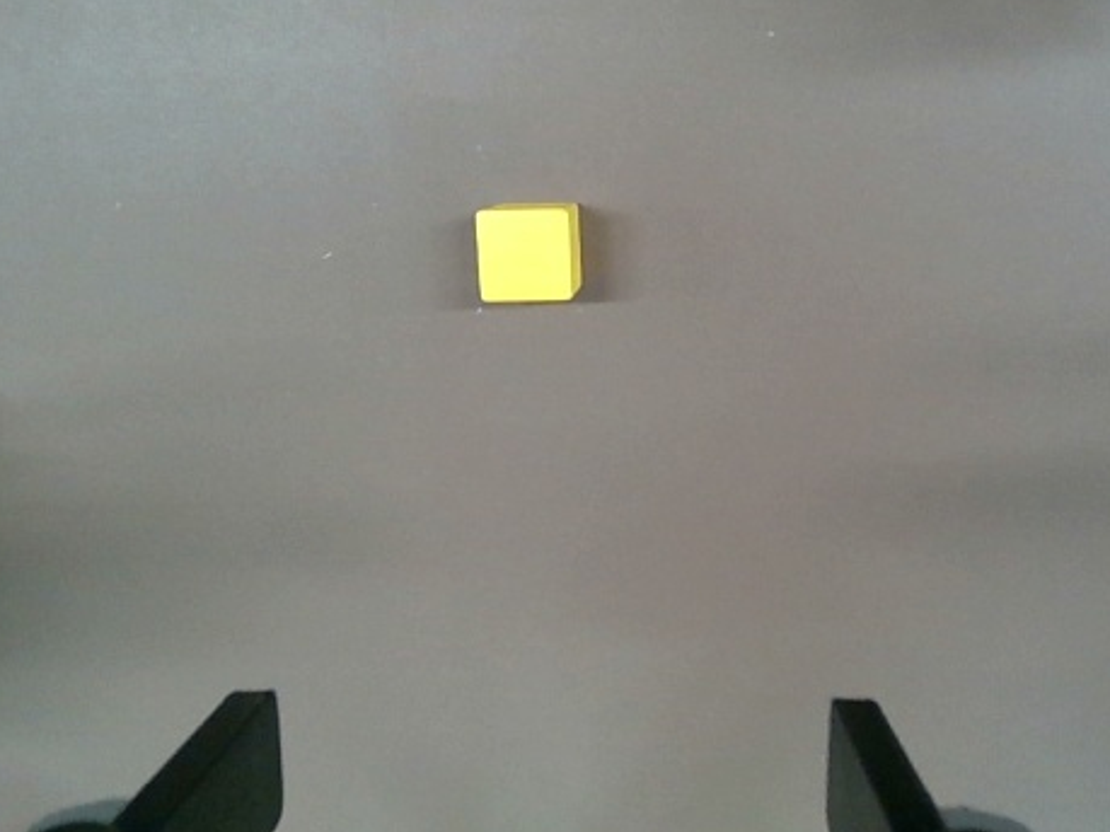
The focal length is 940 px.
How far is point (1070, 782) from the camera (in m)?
0.61
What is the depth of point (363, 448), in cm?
58.5
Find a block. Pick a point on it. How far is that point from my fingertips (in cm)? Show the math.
Where the fingertips would meet: pixel (563, 721), depth ≈ 16.4 cm
Block: pixel (525, 252), depth ≈ 49.8 cm
Forward = object depth − fingertip depth = 49.8 − 16.4 = 33.4 cm
Right of the fingertips ≈ -4.2 cm
Down from the fingertips ≈ -12.8 cm
Total distance = √(forward² + right² + down²) = √(33.4² + (-4.2)² + (-12.8)²) = 36.0 cm
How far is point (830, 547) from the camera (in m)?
0.58
